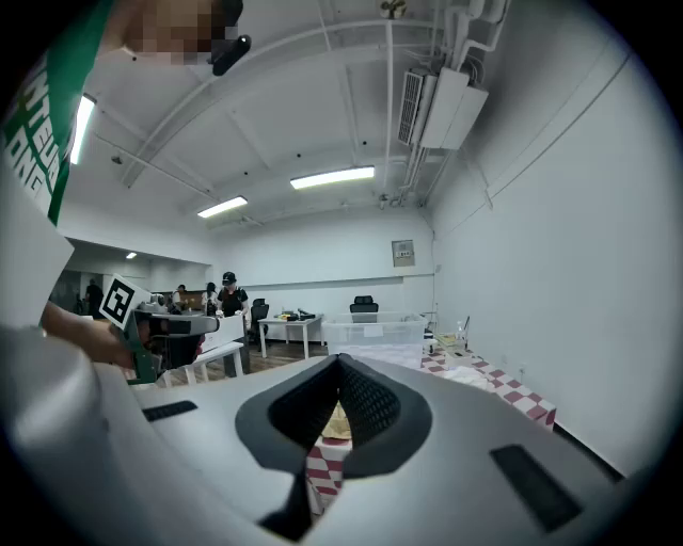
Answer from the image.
Query: depth of the spot at x=374, y=333
Result: Depth: 0.87 m.
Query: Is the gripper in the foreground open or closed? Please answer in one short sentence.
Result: The gripper is partly open, with its fingertips close together at the far end.
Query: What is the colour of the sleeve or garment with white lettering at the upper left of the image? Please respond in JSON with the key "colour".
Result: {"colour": "green"}
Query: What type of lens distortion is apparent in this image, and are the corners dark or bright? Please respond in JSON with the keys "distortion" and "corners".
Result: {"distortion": "fisheye", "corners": "dark"}
Query: How far away from the viewer does the spot at x=391, y=156 sit?
Result: It's 2.08 m away.
Query: Length of the straight line joining the spot at x=374, y=333 and the spot at x=410, y=163?
Result: 2.58 m
Query: Next: the spot at x=270, y=270 or the spot at x=410, y=163, which is closer to the camera?
Result: It looks like the spot at x=410, y=163 is nearer.
